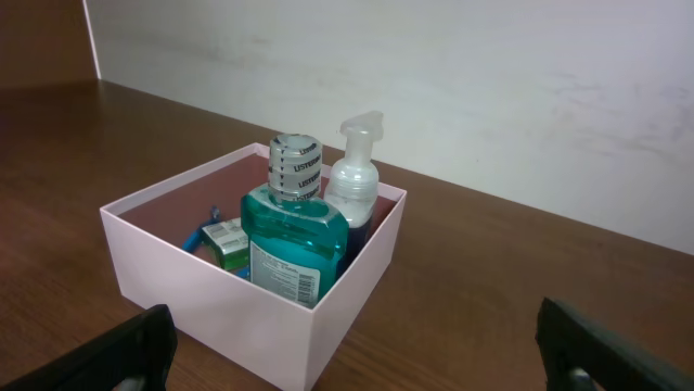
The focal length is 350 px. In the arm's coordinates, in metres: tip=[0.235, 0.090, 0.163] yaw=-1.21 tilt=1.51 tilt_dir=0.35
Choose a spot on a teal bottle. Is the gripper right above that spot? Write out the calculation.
Teal bottle: at (293, 244)
Where the gripper would land: below the image
Offset right in the image ≈ -0.025 m
Offset up in the image ≈ 0.117 m
Image right, in the arm's axes = (cos(yaw), sin(yaw)) = (cos(-1.21), sin(-1.21)) = (0.353, -0.936)
Image up, in the arm's axes = (-sin(yaw), cos(yaw)) = (0.936, 0.353)
Move = offset right × image right + offset up × image up = -0.025 × (0.353, -0.936) + 0.117 × (0.936, 0.353) = (0.101, 0.065) m
Target = tip + move = (0.235, 0.090) + (0.101, 0.065) = (0.336, 0.155) m
Length of the move = √(0.101² + 0.065²) = 0.120 m
Lined up (within 0.02 m)? 0.120 ≥ 0.02, so no
